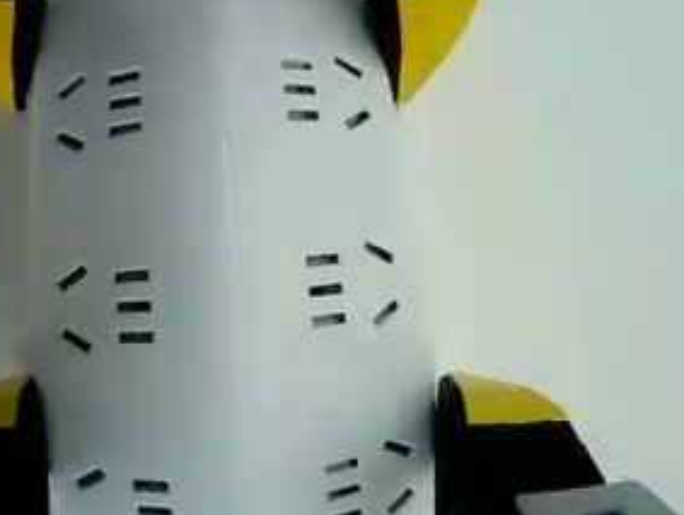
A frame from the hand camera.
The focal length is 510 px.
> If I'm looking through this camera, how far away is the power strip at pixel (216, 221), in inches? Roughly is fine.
4
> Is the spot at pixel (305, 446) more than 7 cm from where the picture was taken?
yes
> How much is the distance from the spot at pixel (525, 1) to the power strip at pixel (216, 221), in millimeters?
142
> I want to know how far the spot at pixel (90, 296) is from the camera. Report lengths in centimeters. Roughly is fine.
10
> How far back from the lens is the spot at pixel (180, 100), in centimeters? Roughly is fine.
10
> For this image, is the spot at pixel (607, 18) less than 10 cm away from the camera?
no
